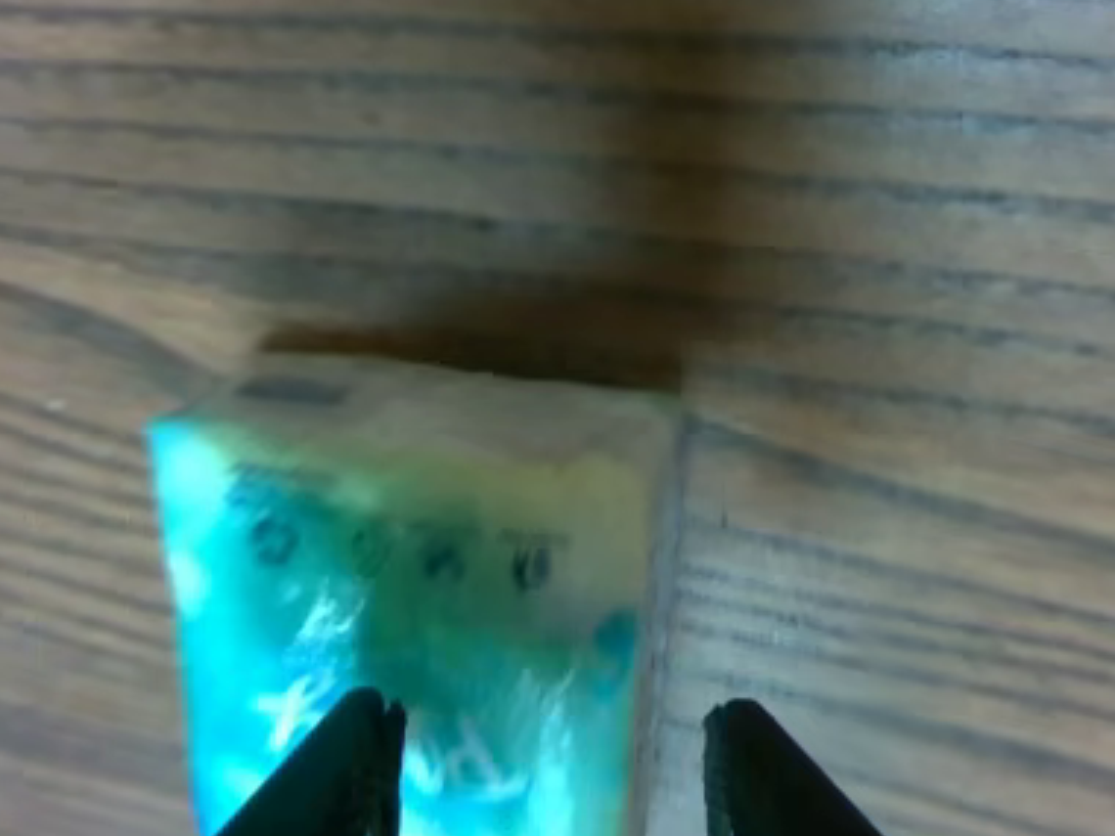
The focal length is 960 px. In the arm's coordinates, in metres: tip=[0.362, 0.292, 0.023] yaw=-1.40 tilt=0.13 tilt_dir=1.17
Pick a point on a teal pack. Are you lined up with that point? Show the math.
Teal pack: at (421, 511)
Spot straight below the gripper: (576, 743)
Gap right in the image ≈ -0.014 m
Gap up in the image ≈ 0.026 m
Image right, in the arm's axes = (cos(yaw), sin(yaw)) = (cos(-1.40), sin(-1.40)) = (0.170, -0.985)
Image up, in the arm's axes = (-sin(yaw), cos(yaw)) = (0.985, 0.170)
Move = gap right · image right + gap up · image up = -0.014 · (0.170, -0.985) + 0.026 · (0.985, 0.170) = (0.023, 0.018) m
Goal = tip + move = (0.362, 0.292) + (0.023, 0.018) = (0.385, 0.310) m
Distance to move = √(0.023² + 0.018²) = 0.029 m
Lined up (within 0.02 m)? 0.029 ≥ 0.02, so no
